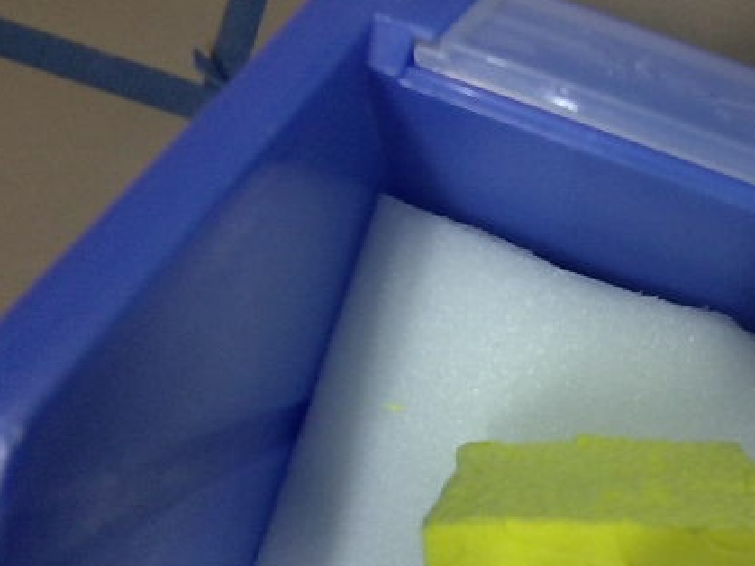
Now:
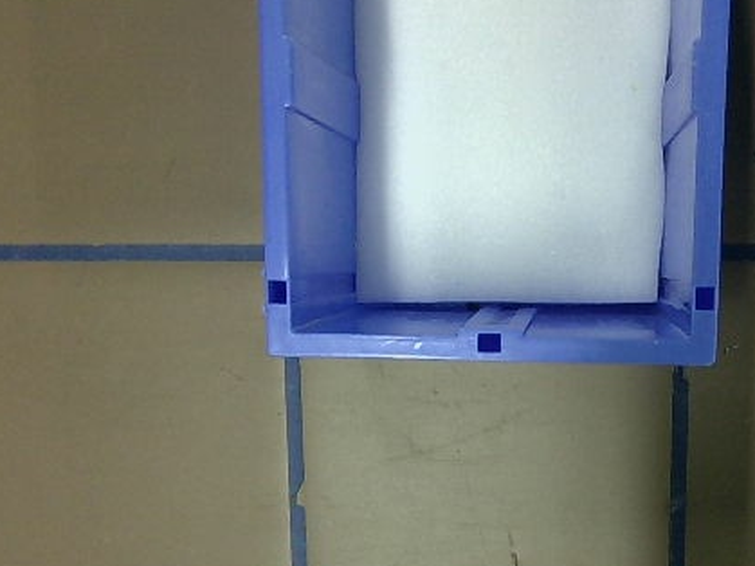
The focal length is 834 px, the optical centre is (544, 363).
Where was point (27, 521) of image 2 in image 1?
out of view
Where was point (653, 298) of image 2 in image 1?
out of view
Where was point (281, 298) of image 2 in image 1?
out of view
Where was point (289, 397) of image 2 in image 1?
out of view
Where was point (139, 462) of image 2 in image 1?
out of view
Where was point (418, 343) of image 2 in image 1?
out of view
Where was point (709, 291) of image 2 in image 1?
out of view
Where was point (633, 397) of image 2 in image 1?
out of view
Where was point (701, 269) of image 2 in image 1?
out of view
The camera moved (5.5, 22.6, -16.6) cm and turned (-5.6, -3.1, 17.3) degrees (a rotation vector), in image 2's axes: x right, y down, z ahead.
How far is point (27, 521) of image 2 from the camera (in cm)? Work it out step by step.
Match in image 1: out of view, so can't triangulate
Estimated depth ≈ 53.5 cm
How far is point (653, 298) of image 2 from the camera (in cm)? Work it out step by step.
Match in image 1: out of view, so can't triangulate
Estimated depth ≈ 46.5 cm
